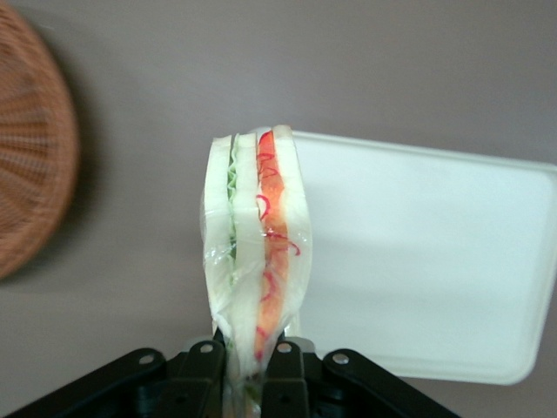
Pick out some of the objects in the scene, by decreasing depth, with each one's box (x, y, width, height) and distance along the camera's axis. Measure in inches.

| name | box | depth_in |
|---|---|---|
| white plastic tray | [295, 131, 262, 253] | 15.5 |
| brown wicker basket | [0, 0, 78, 279] | 13.4 |

